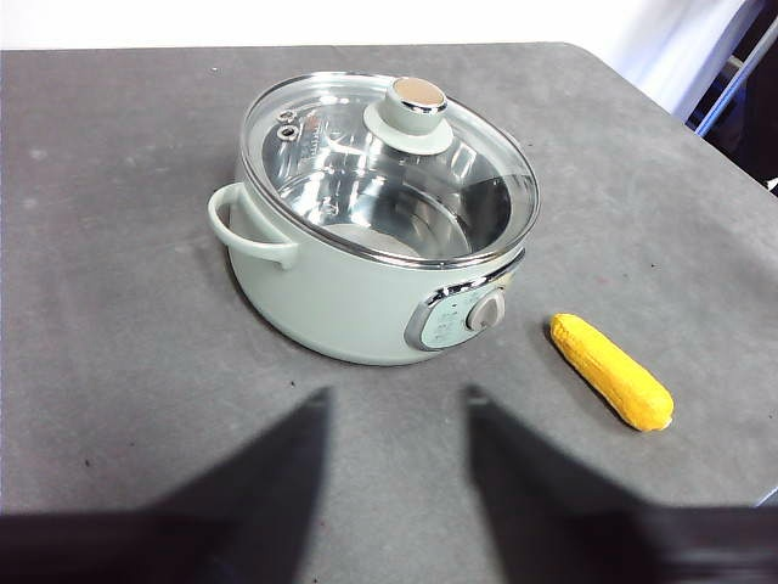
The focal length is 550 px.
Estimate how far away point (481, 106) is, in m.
0.827
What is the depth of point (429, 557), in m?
0.376
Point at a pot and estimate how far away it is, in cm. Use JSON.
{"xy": [351, 304], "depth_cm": 38.8}
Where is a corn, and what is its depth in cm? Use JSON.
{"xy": [610, 372], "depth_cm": 48.3}
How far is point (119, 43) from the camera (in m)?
0.690
